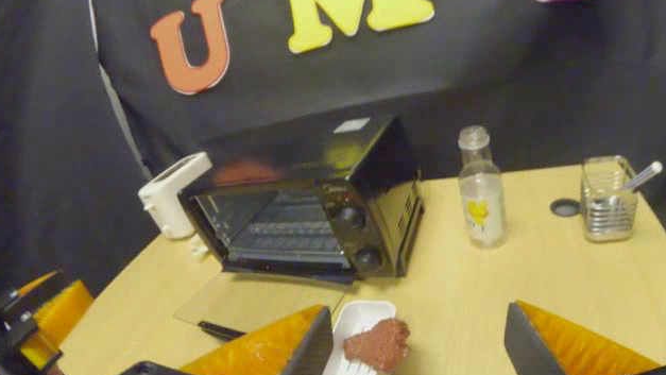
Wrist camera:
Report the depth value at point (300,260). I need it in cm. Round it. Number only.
53
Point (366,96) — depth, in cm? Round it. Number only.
75
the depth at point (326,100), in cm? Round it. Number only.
80
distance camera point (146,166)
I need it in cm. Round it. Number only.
104
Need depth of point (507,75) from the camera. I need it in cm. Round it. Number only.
60
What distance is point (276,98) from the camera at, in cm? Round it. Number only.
85
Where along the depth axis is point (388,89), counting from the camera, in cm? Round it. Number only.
72
